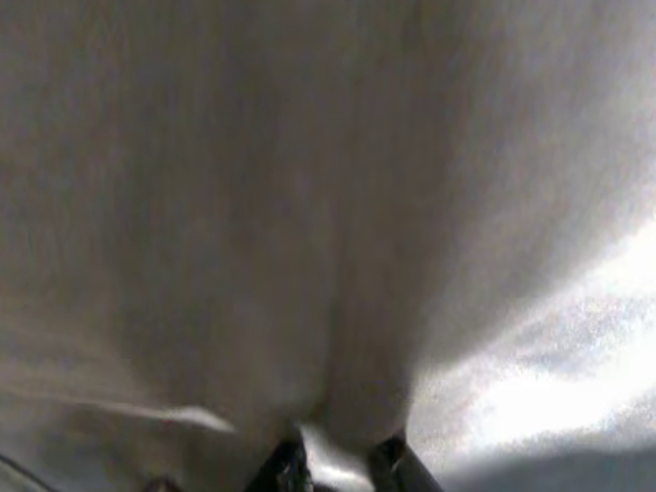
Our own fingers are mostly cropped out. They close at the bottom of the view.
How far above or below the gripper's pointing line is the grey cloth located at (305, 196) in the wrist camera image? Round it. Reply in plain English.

Estimate: 0.05 m up.

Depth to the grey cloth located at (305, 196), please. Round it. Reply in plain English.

It's about 0.08 m away.

